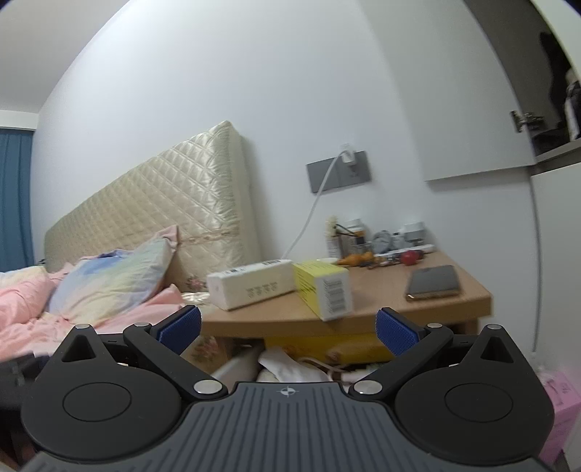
**Question:** Would you say the spot at pixel 411,312 or the spot at pixel 217,334 is farther from the camera?
**Answer:** The spot at pixel 217,334

**Question:** Is the spot at pixel 56,220 nearer the camera than the spot at pixel 250,191 is? True or false?
**Answer:** False

**Question:** Estimate the distance that separates the spot at pixel 250,191 and the spot at pixel 411,312. A rough figure will do.
**Answer:** 64 centimeters

**Question:** Can you tell how far the spot at pixel 348,113 is from the camera? A rough figure will do.
**Answer:** 68 centimeters

